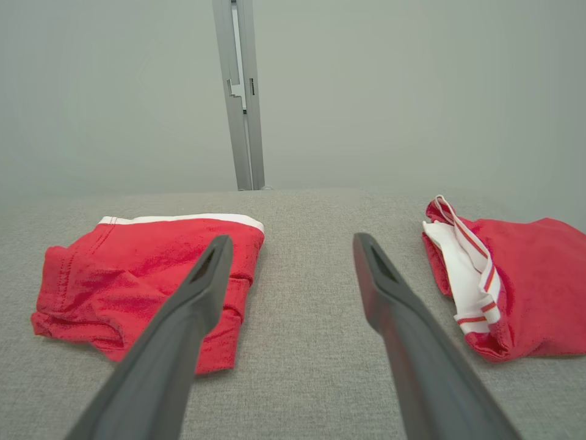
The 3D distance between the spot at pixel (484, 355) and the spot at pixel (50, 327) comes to 0.315 meters.
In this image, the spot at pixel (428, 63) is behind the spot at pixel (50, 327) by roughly 0.432 meters.
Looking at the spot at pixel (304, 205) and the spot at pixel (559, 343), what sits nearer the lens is the spot at pixel (559, 343).
